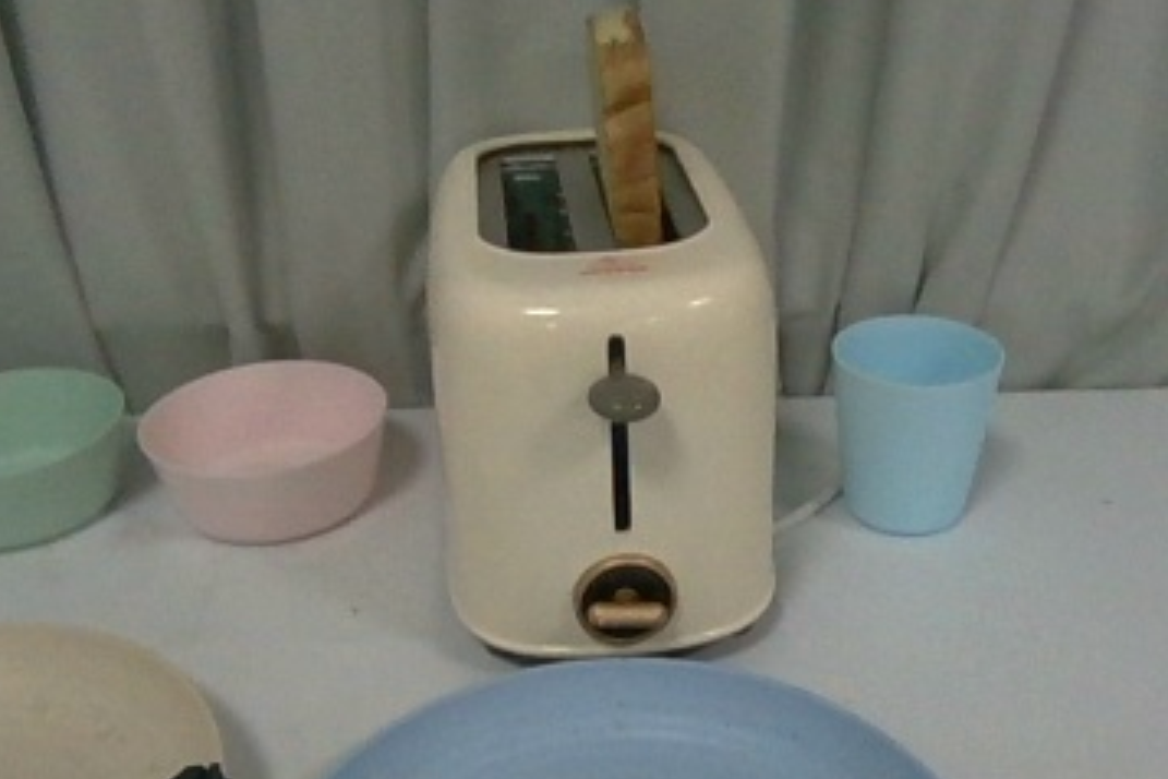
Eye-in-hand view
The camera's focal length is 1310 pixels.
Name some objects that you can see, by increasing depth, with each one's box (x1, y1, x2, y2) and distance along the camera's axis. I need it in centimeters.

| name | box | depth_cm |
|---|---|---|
| cream toaster | [425, 131, 779, 658] | 44.2 |
| bread slice | [586, 7, 661, 249] | 48.8 |
| light blue cup | [831, 314, 1004, 537] | 56.3 |
| pink bowl | [137, 360, 386, 543] | 67.0 |

